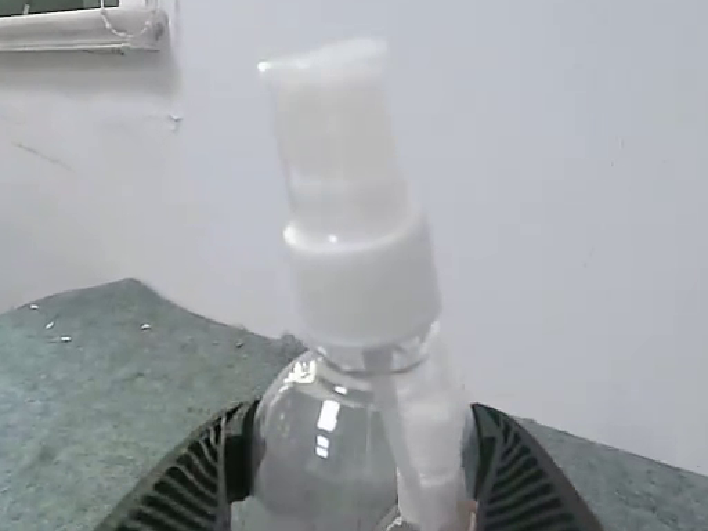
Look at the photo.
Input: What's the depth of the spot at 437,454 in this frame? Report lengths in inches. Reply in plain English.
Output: Looks like 4.1 in.
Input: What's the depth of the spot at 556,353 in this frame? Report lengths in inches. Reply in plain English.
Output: Looks like 16.0 in.
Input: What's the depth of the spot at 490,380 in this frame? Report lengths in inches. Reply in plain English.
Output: Looks like 17.5 in.
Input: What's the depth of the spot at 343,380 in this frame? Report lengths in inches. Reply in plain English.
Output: Looks like 4.1 in.
